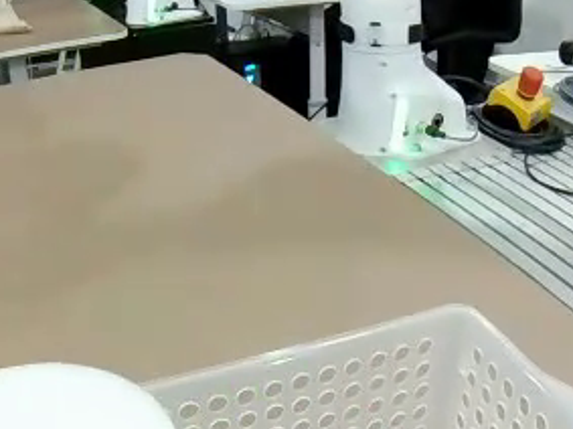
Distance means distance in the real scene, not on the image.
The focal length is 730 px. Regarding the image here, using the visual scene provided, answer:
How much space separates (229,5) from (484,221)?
1368 mm

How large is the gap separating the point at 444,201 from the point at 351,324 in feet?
1.68

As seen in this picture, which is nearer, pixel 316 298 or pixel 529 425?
pixel 529 425

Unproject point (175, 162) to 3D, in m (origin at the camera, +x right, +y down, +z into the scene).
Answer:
(-0.103, -0.049, 0.680)

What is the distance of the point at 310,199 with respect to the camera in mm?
603

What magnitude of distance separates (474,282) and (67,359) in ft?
0.87

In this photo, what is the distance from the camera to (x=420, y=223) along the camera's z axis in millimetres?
558

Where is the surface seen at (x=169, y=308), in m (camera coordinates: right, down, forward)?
(-0.073, 0.059, 0.454)

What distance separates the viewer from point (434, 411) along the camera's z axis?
0.32 meters

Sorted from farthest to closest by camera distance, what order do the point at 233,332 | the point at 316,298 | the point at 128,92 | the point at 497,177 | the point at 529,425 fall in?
the point at 497,177, the point at 128,92, the point at 316,298, the point at 233,332, the point at 529,425

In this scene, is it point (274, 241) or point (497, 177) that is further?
point (497, 177)

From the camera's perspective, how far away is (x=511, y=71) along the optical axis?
1290mm

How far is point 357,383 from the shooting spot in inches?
11.88

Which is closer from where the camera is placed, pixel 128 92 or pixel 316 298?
pixel 316 298

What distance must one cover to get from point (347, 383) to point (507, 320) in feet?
0.59

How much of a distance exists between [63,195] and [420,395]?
0.41 metres

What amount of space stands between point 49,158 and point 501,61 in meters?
0.95

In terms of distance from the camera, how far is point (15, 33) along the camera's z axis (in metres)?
1.94

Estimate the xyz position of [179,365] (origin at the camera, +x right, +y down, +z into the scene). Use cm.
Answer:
(-5.9, 8.5, 40.2)

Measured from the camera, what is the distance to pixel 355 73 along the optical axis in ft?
3.25

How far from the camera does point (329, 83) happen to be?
7.816 ft

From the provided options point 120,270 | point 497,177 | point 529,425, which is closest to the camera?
point 529,425

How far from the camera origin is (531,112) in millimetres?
1084
